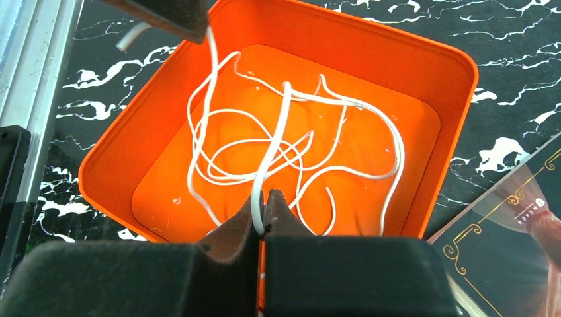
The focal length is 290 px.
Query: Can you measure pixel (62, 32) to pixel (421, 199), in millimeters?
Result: Approximately 379 millimetres
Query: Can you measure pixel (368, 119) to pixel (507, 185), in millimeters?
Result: Approximately 100 millimetres
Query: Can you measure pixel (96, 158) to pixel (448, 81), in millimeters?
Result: Approximately 229 millimetres
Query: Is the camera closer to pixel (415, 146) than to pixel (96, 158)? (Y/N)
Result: N
